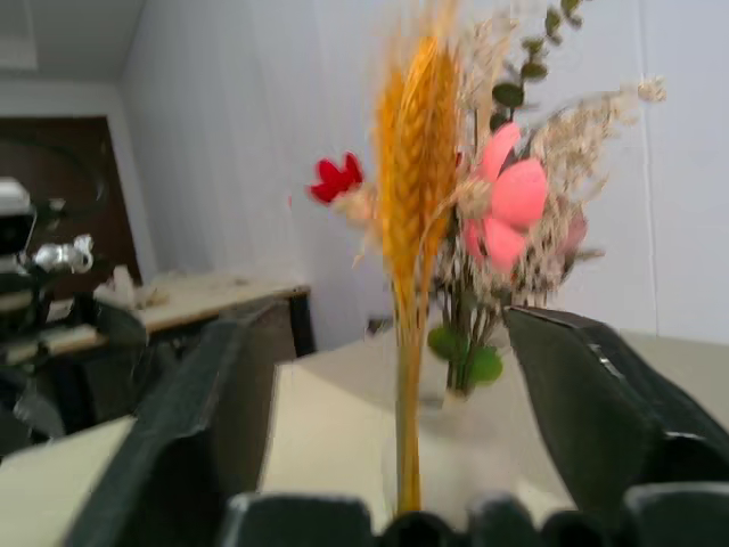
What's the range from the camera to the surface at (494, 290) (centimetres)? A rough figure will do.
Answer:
23 cm, roughly.
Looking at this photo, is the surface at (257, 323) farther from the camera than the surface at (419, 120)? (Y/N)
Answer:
N.
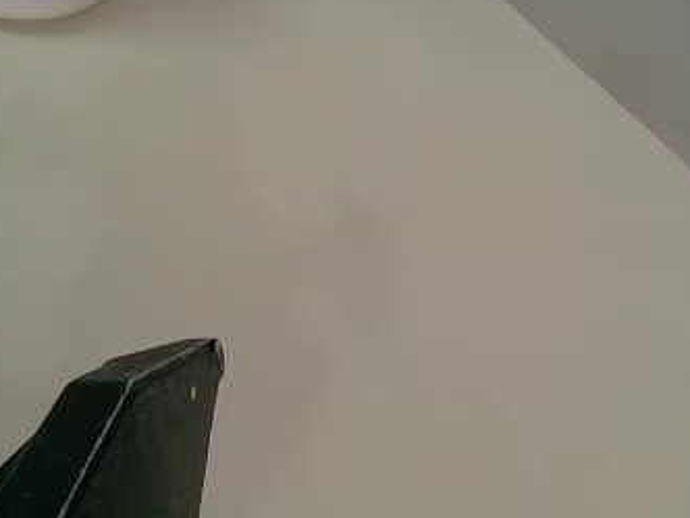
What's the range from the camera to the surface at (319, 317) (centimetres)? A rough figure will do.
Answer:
28 cm, roughly.
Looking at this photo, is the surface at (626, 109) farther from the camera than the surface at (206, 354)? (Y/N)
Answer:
Y.
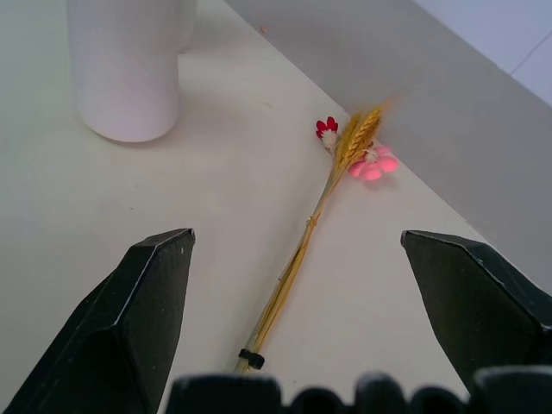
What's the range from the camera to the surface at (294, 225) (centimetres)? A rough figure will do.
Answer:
27 cm, roughly.
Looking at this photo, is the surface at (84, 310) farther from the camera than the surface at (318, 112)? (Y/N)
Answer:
N.
